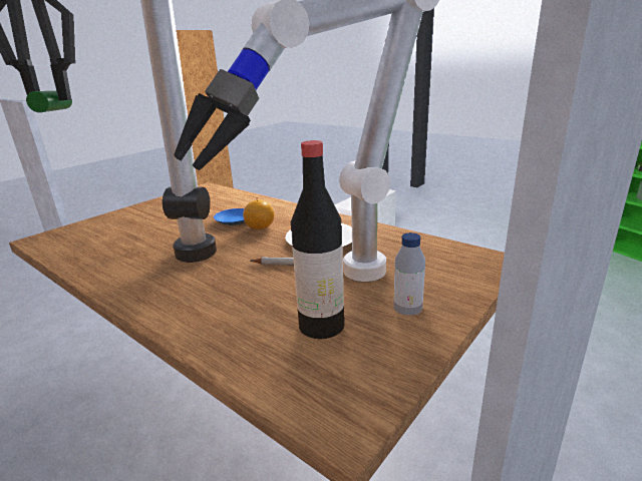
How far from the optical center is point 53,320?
1870 millimetres

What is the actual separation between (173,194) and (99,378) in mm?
982

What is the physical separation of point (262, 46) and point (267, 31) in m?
0.025

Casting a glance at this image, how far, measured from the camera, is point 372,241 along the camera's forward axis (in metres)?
0.804

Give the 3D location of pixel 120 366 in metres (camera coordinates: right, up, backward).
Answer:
(-0.745, -0.469, -1.566)

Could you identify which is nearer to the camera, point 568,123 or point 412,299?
point 568,123

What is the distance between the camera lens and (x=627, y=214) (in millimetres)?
2267

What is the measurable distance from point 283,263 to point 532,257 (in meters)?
0.689

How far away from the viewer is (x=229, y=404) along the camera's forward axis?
0.575 metres

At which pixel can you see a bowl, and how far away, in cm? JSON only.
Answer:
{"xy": [230, 216], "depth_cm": 117.4}

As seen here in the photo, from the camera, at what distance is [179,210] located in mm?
895

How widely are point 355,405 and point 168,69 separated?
689 millimetres

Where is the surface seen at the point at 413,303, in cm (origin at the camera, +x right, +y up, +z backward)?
(15.5, -10.5, -70.2)

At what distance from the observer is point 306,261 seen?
612 mm

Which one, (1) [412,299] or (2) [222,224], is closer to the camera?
(1) [412,299]

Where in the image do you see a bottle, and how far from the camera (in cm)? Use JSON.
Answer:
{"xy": [409, 276], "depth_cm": 68.1}

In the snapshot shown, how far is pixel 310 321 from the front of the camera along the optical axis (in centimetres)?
65.5

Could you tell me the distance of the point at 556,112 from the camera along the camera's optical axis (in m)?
0.202

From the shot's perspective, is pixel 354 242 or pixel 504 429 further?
pixel 354 242

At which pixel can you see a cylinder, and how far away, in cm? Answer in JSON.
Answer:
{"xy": [46, 101], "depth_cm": 51.0}
